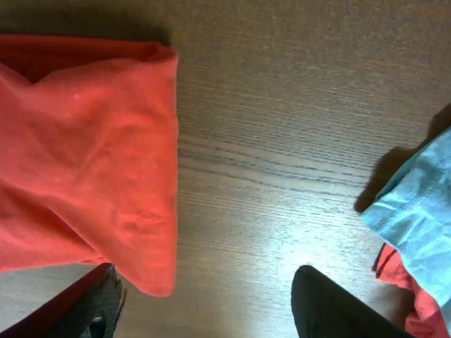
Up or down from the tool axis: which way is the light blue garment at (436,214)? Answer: down
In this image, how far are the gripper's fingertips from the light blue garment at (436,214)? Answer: 0.208 metres
